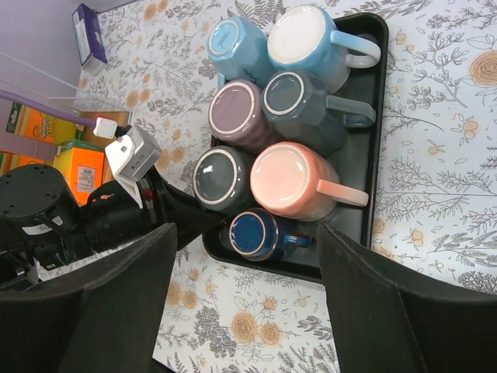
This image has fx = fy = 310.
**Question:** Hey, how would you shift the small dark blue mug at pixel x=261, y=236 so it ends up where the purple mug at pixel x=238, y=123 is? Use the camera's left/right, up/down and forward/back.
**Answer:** 2.7 centimetres left, 13.5 centimetres up, 3.3 centimetres forward.

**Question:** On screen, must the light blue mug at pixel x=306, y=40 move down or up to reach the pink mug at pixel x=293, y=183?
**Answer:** Down.

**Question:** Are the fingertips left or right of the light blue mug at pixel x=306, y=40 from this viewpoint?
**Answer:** Left.

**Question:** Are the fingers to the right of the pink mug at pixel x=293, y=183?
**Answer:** No.

